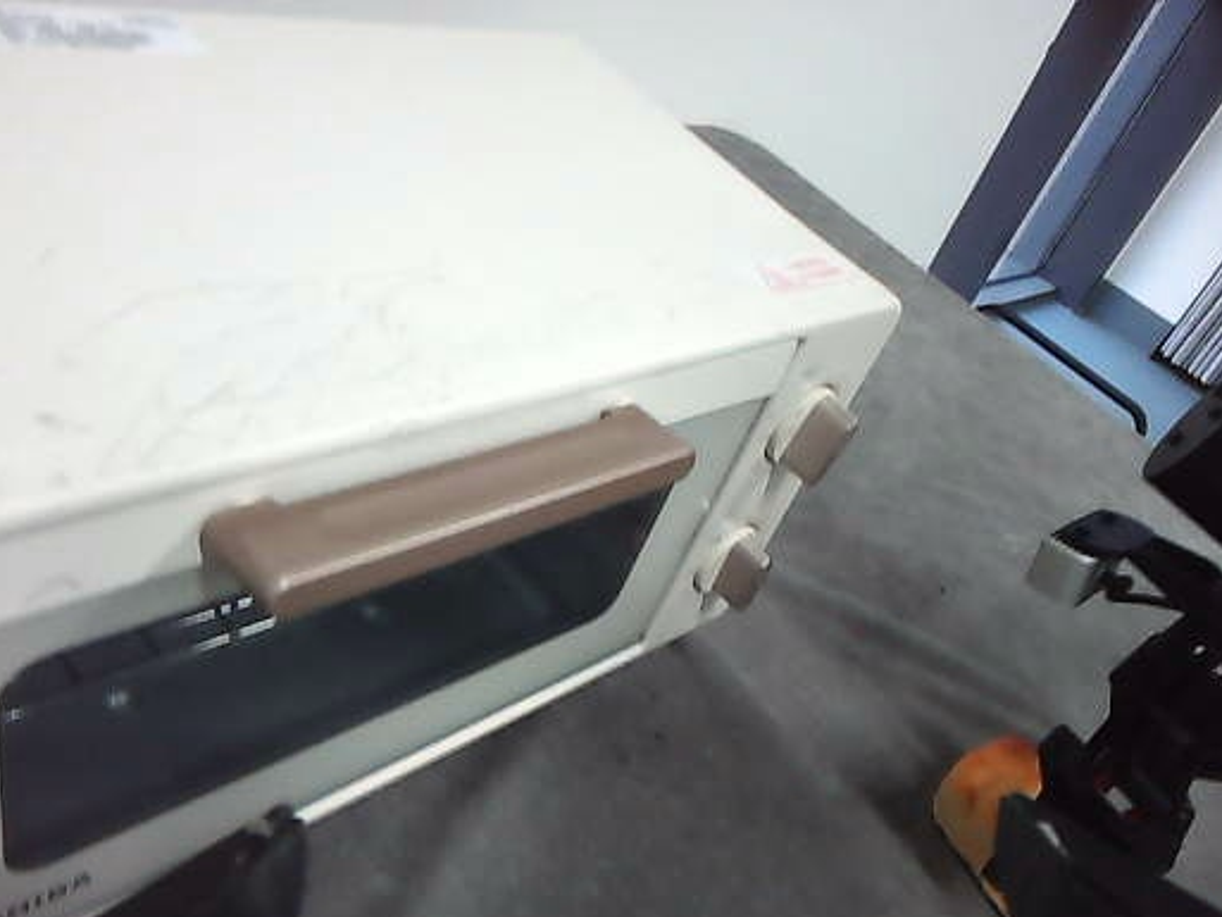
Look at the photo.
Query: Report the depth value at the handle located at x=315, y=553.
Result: 23.5 cm
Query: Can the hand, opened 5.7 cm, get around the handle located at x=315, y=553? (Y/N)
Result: Y
